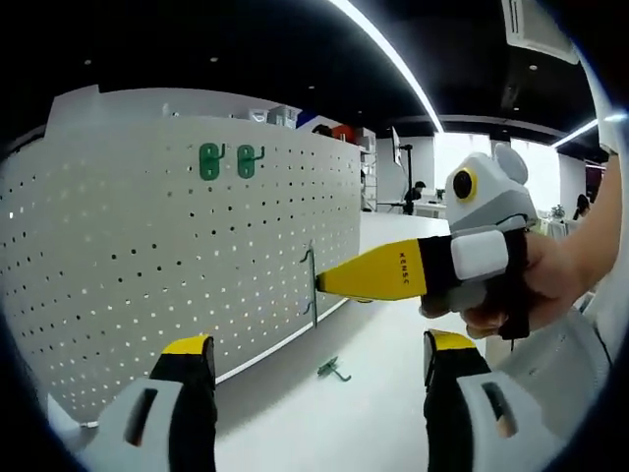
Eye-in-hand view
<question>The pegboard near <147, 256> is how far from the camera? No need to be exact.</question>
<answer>17 cm.</answer>
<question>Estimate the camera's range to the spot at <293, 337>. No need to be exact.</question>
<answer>37 cm.</answer>
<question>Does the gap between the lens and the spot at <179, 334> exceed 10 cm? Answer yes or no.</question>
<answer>Yes.</answer>
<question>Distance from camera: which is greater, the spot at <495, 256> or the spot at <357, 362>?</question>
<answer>The spot at <357, 362>.</answer>
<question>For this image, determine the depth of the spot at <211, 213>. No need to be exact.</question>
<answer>22 cm.</answer>
